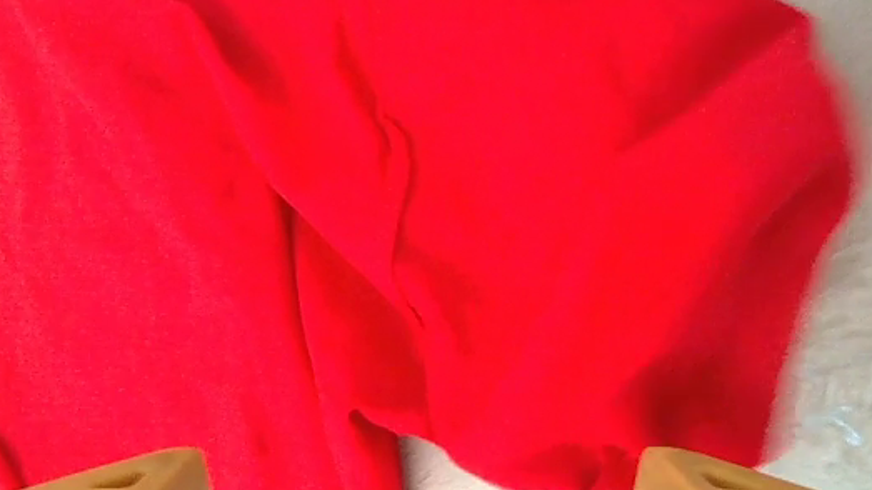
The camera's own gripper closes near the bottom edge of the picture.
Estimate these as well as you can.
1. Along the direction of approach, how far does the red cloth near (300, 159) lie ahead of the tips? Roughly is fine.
Around 6 inches forward.
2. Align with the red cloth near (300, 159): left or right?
From what I can see, left.
